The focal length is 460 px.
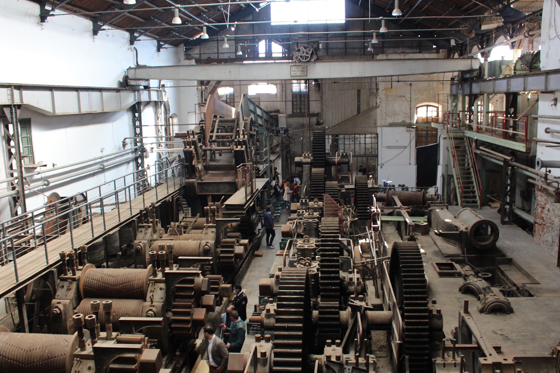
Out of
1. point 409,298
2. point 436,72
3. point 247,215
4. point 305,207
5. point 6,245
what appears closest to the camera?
point 409,298

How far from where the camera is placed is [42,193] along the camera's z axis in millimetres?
13454

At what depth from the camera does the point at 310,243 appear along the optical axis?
7.94m

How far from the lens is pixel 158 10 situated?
65.7 ft

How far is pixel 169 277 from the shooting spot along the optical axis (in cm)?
773

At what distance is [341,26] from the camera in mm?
26098

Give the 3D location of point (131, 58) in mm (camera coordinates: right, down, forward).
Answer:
(-6591, -5681, 20746)

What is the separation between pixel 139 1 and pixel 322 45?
466 inches

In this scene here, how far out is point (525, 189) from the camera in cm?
1656

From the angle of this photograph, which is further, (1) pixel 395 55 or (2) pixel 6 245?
(1) pixel 395 55

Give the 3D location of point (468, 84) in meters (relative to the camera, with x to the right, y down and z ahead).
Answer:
(8.02, -4.33, 19.68)

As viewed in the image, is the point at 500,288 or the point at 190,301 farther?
the point at 500,288

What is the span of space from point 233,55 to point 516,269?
20.5 metres

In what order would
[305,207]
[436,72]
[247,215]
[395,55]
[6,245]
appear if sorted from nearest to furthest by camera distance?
1. [6,245]
2. [305,207]
3. [247,215]
4. [436,72]
5. [395,55]

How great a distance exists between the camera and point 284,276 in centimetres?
596

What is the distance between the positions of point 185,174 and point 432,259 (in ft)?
28.1

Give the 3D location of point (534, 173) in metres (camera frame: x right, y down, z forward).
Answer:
(7.34, -0.38, 13.24)

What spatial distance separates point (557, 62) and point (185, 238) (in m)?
10.4

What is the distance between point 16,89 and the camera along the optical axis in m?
12.6

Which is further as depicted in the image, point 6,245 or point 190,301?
point 6,245

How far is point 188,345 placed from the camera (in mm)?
8359

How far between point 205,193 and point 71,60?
6623 mm

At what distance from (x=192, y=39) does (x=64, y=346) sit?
2356 cm
